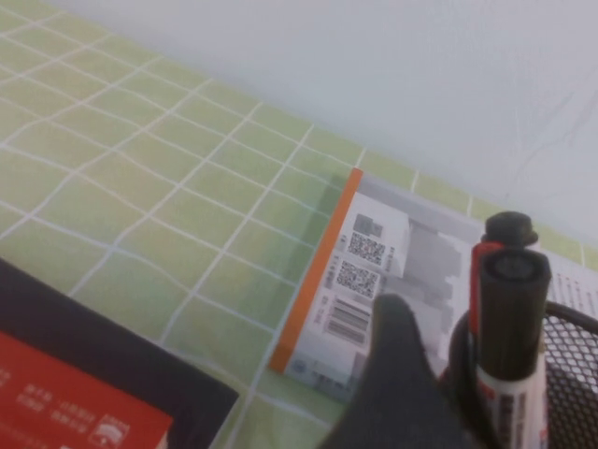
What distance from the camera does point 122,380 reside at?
0.229 meters

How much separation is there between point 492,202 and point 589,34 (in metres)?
0.148

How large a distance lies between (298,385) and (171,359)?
0.066m

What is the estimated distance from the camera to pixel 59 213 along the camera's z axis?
318mm

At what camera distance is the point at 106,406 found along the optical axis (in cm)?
20.6

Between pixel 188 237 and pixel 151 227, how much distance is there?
0.022 m

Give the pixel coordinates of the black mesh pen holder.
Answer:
[571,361]

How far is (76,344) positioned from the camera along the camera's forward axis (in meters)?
0.238

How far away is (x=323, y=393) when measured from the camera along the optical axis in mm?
275

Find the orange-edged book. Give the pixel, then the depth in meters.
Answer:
[368, 267], 0.341 meters

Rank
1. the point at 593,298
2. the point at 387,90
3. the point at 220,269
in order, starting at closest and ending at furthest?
1. the point at 220,269
2. the point at 593,298
3. the point at 387,90

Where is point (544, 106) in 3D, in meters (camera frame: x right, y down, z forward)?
(0.191, -0.094, 0.430)

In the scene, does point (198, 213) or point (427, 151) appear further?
point (427, 151)

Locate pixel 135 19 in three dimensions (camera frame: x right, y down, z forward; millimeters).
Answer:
(-129, -175, 471)

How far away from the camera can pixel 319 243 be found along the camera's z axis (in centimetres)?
36.9

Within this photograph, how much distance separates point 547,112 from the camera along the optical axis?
0.432 m

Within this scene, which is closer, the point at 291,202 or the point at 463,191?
the point at 291,202

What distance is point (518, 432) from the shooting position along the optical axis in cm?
15.8

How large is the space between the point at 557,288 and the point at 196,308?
0.237 meters
